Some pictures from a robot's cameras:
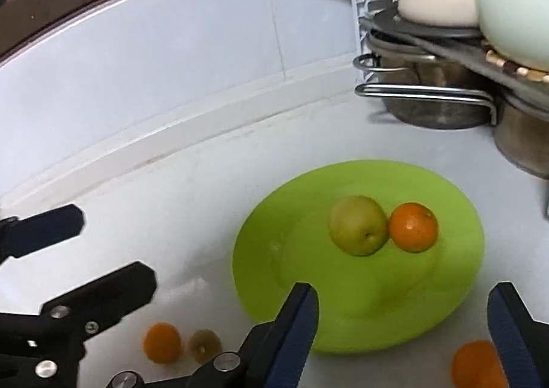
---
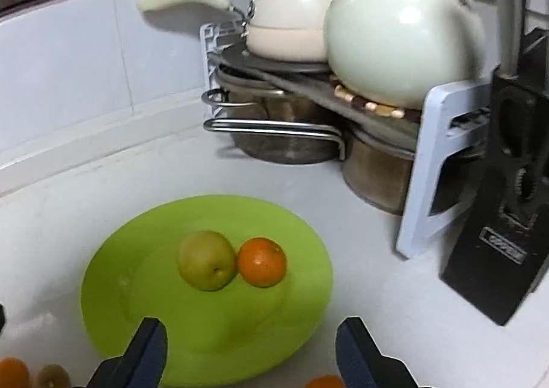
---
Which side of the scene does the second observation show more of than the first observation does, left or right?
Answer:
right
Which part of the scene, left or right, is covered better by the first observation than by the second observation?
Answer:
left
